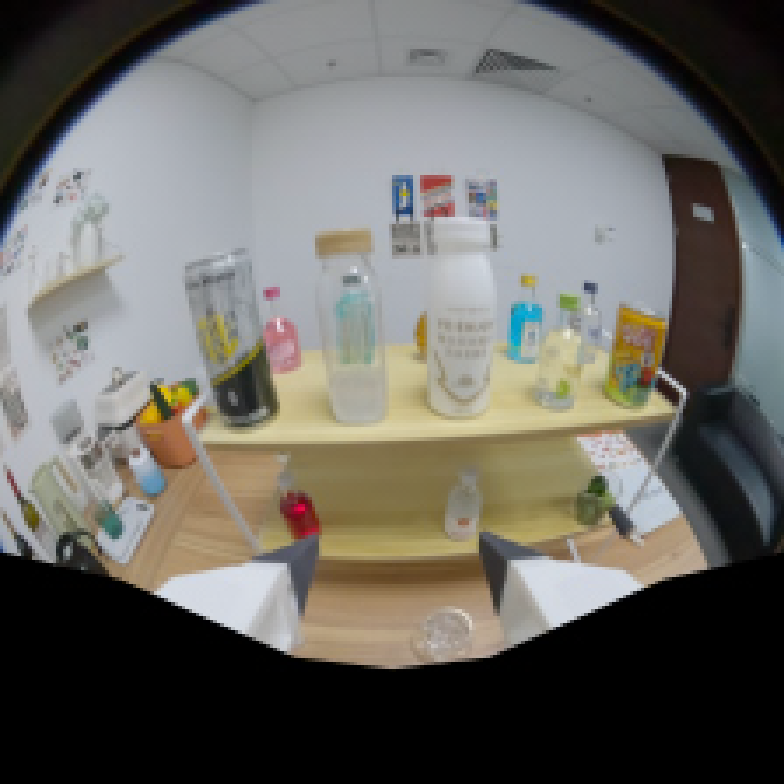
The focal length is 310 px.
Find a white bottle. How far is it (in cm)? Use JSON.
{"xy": [460, 281], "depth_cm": 18.9}
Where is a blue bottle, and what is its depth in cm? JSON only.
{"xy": [526, 320], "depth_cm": 30.0}
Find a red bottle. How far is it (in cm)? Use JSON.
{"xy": [299, 509], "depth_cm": 30.0}
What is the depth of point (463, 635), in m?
0.284
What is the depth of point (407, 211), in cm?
168.6
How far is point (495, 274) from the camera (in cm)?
187.3
